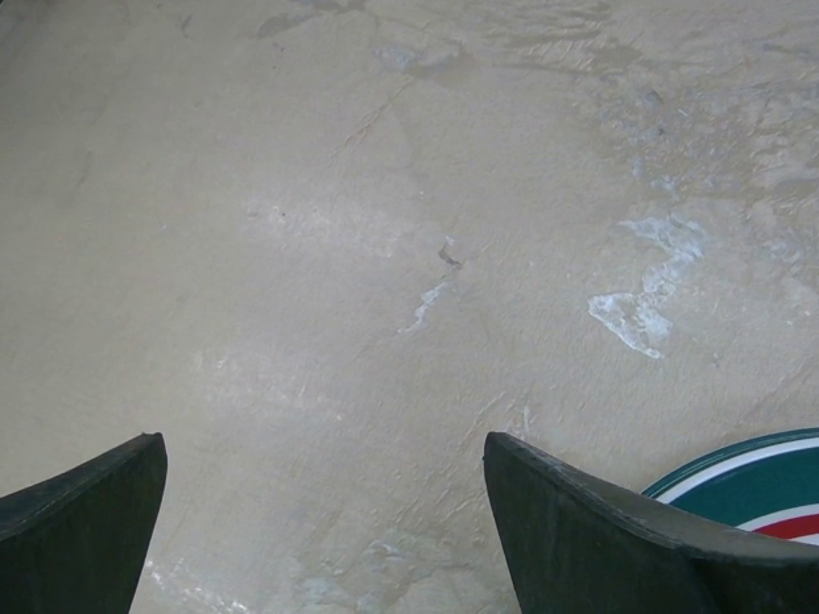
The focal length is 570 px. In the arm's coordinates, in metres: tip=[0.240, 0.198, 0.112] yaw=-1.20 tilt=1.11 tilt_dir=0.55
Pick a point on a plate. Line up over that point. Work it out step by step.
Plate: at (786, 485)
Where the gripper would land: (402, 470)
Gap right in the image ≈ 0.125 m
Gap up in the image ≈ -0.011 m
Image right, in the arm's axes = (cos(yaw), sin(yaw)) = (cos(-1.20), sin(-1.20)) = (0.362, -0.932)
Image up, in the arm's axes = (-sin(yaw), cos(yaw)) = (0.932, 0.362)
Move = gap right × image right + gap up × image up = 0.125 × (0.362, -0.932) + (-0.011) × (0.932, 0.362) = (0.035, -0.120) m
New position = tip + move = (0.240, 0.198) + (0.035, -0.120) = (0.275, 0.078) m
Length of the move = √(0.035² + (-0.120)²) = 0.125 m
Lined up to begin with (within 0.02 m)? 0.125 ≥ 0.02, so no
